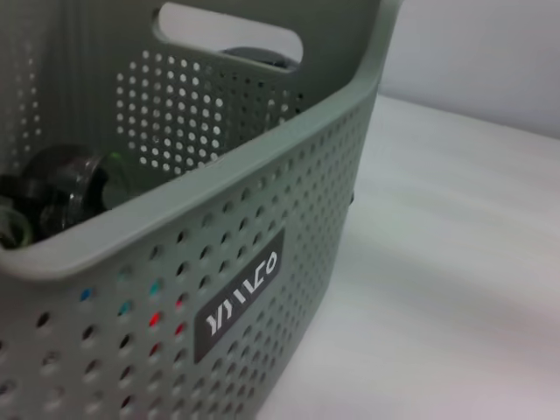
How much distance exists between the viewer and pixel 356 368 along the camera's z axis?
29.2 centimetres

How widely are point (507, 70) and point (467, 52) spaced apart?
6.0 cm

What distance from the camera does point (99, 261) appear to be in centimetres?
9.9

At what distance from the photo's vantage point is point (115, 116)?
40.2cm

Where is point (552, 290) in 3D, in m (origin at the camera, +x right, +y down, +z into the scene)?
(0.200, 0.056, 0.387)

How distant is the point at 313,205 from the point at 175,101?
194 mm

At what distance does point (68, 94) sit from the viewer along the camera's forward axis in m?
0.390

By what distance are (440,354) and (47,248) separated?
265 millimetres

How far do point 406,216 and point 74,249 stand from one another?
0.392 metres

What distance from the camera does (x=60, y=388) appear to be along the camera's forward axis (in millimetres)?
116

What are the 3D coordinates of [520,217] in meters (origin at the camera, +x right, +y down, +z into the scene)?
(0.224, 0.004, 0.491)

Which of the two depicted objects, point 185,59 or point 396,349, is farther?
point 185,59

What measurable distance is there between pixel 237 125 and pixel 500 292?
218 mm

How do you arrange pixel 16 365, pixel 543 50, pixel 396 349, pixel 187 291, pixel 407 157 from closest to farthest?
pixel 16 365
pixel 187 291
pixel 396 349
pixel 407 157
pixel 543 50

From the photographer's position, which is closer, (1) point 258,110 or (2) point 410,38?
(1) point 258,110

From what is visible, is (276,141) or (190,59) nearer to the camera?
(276,141)

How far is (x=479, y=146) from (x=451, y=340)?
0.392 m

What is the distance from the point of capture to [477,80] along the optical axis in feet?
2.498

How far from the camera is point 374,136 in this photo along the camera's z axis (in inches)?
25.07

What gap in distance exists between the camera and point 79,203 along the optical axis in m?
0.307

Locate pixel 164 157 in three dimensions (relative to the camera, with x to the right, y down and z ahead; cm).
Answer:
(-8.3, -4.2, 40.2)

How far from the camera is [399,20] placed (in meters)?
0.774

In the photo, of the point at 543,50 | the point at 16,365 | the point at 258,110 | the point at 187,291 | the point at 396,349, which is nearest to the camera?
the point at 16,365
